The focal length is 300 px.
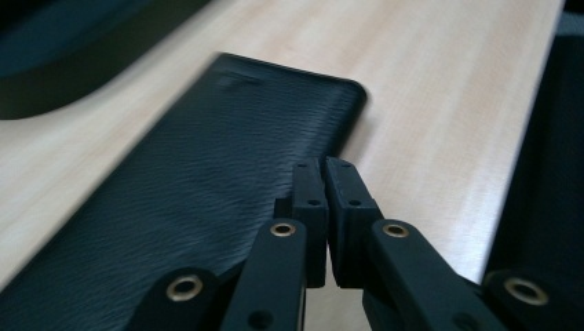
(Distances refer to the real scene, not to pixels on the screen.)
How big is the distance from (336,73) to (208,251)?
13.0cm

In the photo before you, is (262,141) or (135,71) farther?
(135,71)

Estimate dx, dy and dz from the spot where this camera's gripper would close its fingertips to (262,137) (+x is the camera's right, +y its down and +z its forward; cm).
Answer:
(-2.3, -2.0, 2.1)

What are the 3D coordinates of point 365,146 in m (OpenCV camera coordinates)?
(0.037, -0.010, 0.151)

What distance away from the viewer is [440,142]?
147mm

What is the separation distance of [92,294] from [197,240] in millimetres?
51

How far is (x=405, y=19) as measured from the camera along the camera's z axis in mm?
202

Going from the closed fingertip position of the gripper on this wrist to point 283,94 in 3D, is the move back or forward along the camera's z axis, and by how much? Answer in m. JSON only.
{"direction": "forward", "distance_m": 0.041}

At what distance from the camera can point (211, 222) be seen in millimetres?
105

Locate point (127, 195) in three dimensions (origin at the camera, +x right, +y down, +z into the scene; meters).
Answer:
(-0.074, 0.013, 0.134)

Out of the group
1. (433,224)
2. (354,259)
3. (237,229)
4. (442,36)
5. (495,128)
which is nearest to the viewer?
(354,259)

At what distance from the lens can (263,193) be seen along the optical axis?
0.111 m

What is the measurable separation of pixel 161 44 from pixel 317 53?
0.117 metres

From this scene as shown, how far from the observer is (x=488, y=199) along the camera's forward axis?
128 millimetres

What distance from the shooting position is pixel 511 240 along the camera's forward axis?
4.65 inches

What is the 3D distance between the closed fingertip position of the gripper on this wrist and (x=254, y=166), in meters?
0.028

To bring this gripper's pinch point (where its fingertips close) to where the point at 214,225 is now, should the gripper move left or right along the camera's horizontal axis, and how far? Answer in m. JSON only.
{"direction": "left", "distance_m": 0.037}

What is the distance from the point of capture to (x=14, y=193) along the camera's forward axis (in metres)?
0.160

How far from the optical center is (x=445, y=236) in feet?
0.401

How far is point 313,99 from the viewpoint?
148mm

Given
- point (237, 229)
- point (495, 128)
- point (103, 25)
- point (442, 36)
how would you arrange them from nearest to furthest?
point (237, 229)
point (495, 128)
point (442, 36)
point (103, 25)

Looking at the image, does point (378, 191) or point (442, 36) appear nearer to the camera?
point (378, 191)

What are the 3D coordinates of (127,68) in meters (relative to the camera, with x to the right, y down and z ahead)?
(-0.115, -0.068, 0.207)

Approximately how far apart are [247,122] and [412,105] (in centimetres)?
8.9

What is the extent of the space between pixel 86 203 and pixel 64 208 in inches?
1.13

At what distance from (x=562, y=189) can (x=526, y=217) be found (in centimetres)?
2.3
